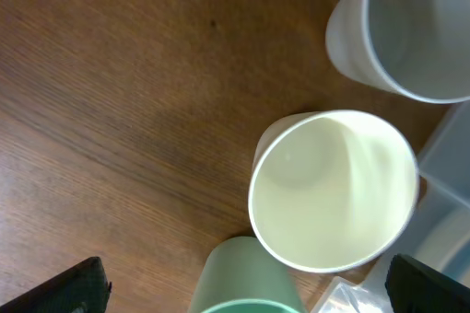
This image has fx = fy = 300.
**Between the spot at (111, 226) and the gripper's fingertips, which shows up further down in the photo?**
The gripper's fingertips

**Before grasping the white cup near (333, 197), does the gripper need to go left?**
No

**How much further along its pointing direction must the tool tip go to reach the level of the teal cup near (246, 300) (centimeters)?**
Approx. 3.0cm

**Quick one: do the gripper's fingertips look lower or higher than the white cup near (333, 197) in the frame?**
Lower

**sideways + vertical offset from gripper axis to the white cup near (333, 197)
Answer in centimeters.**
Right by 5.5cm, down by 3.3cm

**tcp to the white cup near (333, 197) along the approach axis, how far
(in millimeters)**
Approx. 97mm

